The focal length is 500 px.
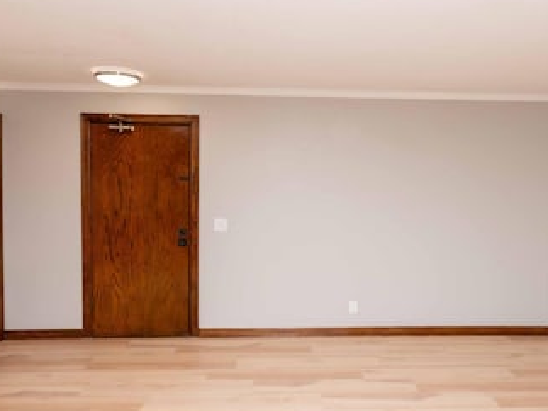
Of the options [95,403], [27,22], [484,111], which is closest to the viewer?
[27,22]

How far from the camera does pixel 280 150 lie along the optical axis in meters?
4.45

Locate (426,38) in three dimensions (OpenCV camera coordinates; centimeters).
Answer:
(83, -90, 265)

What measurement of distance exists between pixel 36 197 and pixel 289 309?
240 centimetres

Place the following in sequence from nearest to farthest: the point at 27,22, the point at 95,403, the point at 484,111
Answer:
the point at 27,22
the point at 95,403
the point at 484,111

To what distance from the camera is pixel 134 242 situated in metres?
4.51

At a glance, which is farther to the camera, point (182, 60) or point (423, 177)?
point (423, 177)

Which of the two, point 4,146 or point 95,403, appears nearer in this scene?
point 95,403

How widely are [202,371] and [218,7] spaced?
8.57 feet

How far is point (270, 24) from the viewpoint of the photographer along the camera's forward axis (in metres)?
2.50

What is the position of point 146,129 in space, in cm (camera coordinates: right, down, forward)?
(-110, -66, 448)

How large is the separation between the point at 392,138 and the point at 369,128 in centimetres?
23

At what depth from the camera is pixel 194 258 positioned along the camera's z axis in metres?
4.50

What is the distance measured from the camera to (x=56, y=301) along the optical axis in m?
4.53

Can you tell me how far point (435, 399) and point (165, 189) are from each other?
276 centimetres

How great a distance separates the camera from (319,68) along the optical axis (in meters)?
3.51

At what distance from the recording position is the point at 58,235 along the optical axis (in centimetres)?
448

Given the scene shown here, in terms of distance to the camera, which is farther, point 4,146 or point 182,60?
point 4,146

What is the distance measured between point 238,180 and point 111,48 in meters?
1.68

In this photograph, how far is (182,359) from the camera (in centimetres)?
404

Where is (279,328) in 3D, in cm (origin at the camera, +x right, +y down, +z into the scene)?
(6, 111, 453)

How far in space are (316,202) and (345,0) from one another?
8.20ft

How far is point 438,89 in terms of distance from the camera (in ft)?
13.7
